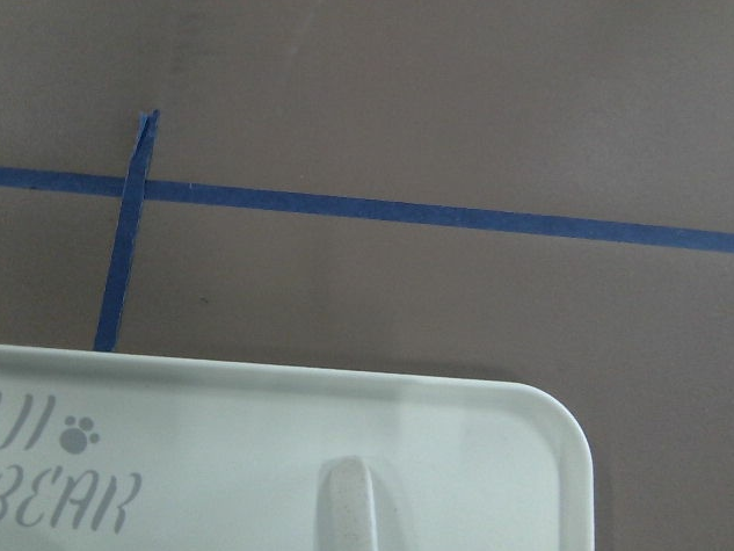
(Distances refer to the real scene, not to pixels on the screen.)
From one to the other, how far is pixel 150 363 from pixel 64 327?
0.047 m

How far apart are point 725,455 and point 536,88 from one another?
0.197m

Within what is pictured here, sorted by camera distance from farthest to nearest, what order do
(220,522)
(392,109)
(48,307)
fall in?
(392,109)
(48,307)
(220,522)

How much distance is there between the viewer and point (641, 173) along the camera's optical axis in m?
0.272

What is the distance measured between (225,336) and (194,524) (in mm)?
80

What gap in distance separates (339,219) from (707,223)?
0.598ft

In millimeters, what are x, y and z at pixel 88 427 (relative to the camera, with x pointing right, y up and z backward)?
(-121, -66, -233)

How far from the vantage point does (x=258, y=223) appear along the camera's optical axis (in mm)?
260

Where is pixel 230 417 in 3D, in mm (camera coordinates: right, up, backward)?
(-60, -62, -237)

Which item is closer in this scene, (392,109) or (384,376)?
(384,376)

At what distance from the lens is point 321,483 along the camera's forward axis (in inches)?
9.13

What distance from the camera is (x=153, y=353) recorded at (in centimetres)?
24.4

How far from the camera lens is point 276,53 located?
0.281 m

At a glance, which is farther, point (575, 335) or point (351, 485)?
point (575, 335)

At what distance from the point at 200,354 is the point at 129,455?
0.051m

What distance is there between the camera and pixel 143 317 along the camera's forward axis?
0.812 ft

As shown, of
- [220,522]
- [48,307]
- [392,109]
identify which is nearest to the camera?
[220,522]

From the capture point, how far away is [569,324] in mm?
253

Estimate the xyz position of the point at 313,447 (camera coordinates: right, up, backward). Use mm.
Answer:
(-23, -75, -235)

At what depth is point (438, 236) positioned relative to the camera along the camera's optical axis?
0.857 ft

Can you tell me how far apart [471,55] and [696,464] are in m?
0.225

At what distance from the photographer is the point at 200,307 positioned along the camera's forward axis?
249mm

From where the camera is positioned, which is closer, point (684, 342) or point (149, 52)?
point (684, 342)
